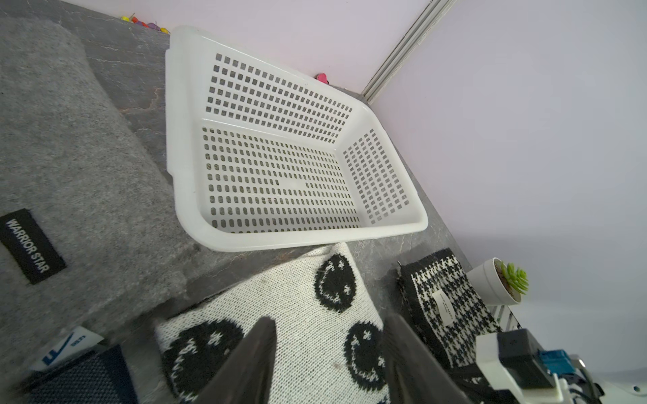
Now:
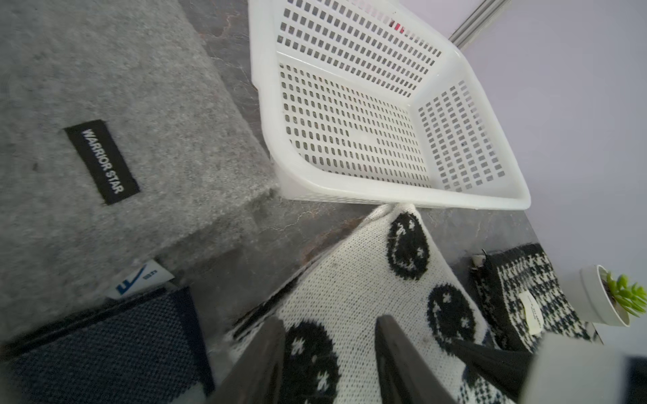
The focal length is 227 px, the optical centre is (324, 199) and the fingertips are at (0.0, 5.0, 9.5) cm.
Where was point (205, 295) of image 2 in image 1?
[137, 349]
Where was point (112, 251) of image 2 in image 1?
[38, 325]
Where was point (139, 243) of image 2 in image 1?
[66, 313]
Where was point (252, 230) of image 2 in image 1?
[180, 282]
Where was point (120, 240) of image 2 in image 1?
[46, 314]
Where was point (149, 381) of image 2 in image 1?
out of view
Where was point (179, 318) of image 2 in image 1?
[109, 375]
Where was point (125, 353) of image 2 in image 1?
out of view
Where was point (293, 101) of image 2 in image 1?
[223, 161]
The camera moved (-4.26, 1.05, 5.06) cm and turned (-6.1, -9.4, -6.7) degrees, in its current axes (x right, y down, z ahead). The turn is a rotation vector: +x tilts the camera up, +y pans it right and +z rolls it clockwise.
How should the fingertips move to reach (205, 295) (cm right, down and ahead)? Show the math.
Same point in image 1: (137, 349)
Lens distortion: small
Corrected for the turn = (137, 349) rotated by (6.1, 9.4, 6.7) degrees = (188, 286)
Disparity in x = 188 − 205 = -17 px
Pixels from centre = 188 − 324 = -136 px
Depth = (focal length × move right − pixels from centre × move ahead) ÷ disparity = (227 × (-4.26) − (-136) × 5.06) ÷ (-17) = (-967.02 − (-688.16)) ÷ (-17) = -278.86 ÷ (-17) = 16.4 cm
Right of the camera ≈ -8.7 cm
Down from the camera ≈ 6.5 cm
From the fingertips = (right, down, depth) − fingertips = (-8.7, 6.5, 16.4) − (0.0, 5.0, 9.5) = (-8.7, 1.5, 6.9) cm
Would closing now pinch that exact spot? no
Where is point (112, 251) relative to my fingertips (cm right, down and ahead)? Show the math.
Same point in image 1: (38, 325)
Lens distortion: small
Corrected for the turn = (38, 325) rotated by (6.1, 9.4, 6.7) degrees = (118, 253)
Disparity in x = 118 − 112 = 6 px, too small to triangulate
Depth by eye ≈ 12.3 cm
Right of the camera = (x − centre x) × depth ÷ focal length = (112 − 324) × 12.3 ÷ 227 = -11.5 cm
Down from the camera = (y − centre y) × depth ÷ focal length = (251 − 199) × 12.3 ÷ 227 = 2.8 cm
From the fingertips = (right, down, depth) − fingertips = (-11.5, 2.8, 12.3) − (0.0, 5.0, 9.5) = (-11.5, -2.2, 2.8) cm
Would closing now pinch that exact spot? no
